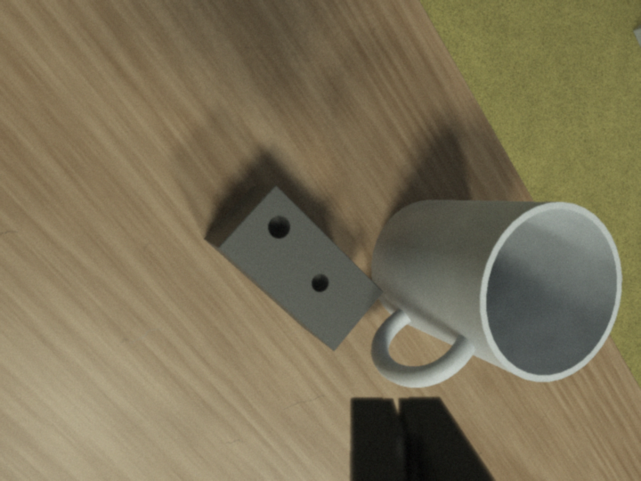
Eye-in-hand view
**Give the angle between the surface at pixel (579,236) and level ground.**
Approximately 90°

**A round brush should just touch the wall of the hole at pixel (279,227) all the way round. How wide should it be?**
Approximately 0.4 inches

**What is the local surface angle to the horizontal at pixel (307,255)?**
Approximately 0°

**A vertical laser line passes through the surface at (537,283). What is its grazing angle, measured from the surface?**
Approximately 0°

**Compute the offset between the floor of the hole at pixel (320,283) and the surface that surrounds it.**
Approximately 0.4 inches

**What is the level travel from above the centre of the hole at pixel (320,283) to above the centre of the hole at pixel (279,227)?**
Approximately 1.4 inches

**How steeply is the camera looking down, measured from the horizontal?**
Approximately 69°

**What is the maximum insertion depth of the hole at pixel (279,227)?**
Approximately 0.6 inches

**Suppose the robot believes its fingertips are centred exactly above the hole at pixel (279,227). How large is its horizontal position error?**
Approximately 1.6 inches

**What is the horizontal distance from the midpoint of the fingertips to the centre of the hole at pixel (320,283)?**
Approximately 1.4 inches

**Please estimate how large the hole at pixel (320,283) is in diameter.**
Approximately 0.4 inches

